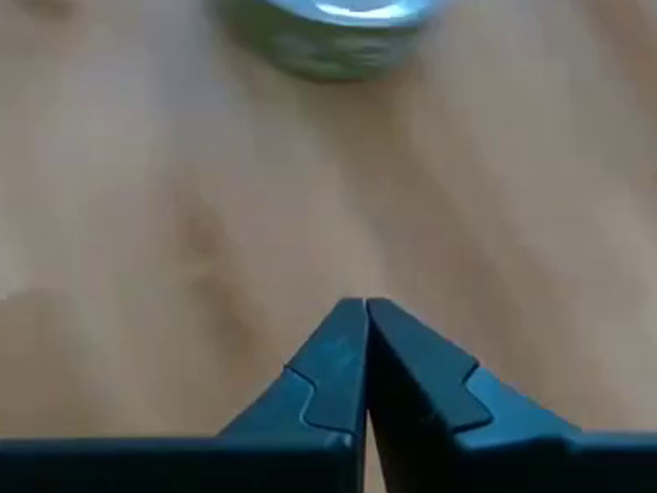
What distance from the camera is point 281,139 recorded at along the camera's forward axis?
0.609 ft

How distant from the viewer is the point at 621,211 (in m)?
0.20

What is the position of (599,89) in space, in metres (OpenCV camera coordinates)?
(0.107, -0.062, 0.219)

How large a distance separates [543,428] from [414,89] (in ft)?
0.53

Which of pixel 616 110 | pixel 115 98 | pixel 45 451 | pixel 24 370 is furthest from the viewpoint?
pixel 616 110

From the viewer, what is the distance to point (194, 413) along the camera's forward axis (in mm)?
158

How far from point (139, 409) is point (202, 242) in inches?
2.02

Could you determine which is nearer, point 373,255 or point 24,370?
point 24,370

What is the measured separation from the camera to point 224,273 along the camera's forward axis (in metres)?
0.17

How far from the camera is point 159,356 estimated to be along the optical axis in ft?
0.53

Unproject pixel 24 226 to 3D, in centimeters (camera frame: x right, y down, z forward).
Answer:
(-9.0, -0.6, 16.2)

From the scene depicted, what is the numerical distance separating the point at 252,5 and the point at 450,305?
0.387 ft

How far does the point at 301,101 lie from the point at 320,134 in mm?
14

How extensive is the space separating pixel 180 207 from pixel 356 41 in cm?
8.0

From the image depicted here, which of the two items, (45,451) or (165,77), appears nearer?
(45,451)

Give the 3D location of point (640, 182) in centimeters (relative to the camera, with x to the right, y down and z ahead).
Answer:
(11.8, -2.4, 21.1)

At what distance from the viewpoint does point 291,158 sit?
0.18m

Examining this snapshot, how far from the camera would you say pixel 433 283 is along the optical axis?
183mm

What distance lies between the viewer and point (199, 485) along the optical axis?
36 millimetres

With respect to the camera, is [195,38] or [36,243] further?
[195,38]

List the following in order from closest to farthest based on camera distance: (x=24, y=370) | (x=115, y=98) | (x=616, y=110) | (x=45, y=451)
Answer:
(x=45, y=451)
(x=24, y=370)
(x=115, y=98)
(x=616, y=110)

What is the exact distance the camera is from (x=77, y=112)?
17.4cm

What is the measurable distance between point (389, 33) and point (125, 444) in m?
0.17
